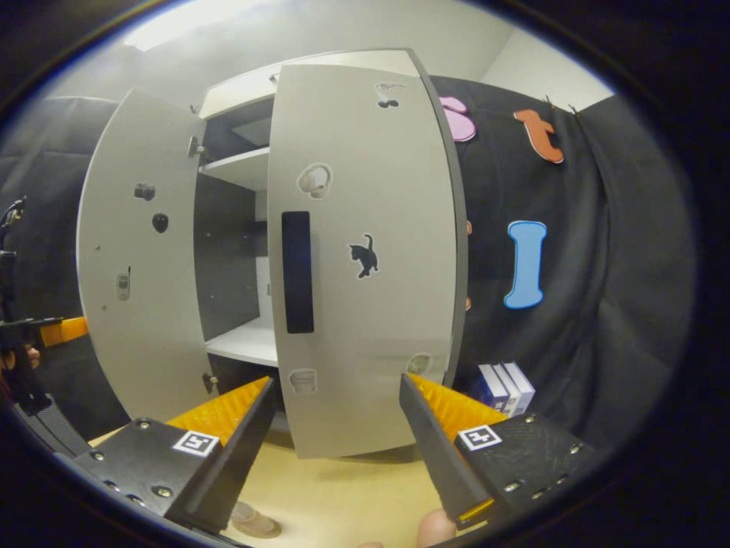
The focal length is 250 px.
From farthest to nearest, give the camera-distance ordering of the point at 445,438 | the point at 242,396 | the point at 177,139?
the point at 177,139, the point at 242,396, the point at 445,438

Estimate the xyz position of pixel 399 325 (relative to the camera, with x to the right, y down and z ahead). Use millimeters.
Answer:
(50, 81, 334)

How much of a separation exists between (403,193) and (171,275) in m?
0.41

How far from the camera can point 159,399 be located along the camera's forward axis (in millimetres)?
251

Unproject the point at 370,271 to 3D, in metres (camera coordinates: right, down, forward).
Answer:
(0.008, -0.004, 0.318)

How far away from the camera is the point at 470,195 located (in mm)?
634

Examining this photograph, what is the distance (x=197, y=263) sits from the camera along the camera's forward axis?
404mm

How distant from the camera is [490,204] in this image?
0.63m

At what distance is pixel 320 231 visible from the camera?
0.30 metres

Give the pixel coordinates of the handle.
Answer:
[297,272]

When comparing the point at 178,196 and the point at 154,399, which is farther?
the point at 178,196

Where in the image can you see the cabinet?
(237, 251)

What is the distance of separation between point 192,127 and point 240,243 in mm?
357

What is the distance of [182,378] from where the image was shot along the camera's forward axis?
0.33 m

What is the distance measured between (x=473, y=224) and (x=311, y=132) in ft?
1.75

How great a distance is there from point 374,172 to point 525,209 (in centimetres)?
57.7

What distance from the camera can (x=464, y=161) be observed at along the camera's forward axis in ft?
2.04

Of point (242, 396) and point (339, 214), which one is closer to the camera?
point (242, 396)

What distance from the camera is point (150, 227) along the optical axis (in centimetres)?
27.4
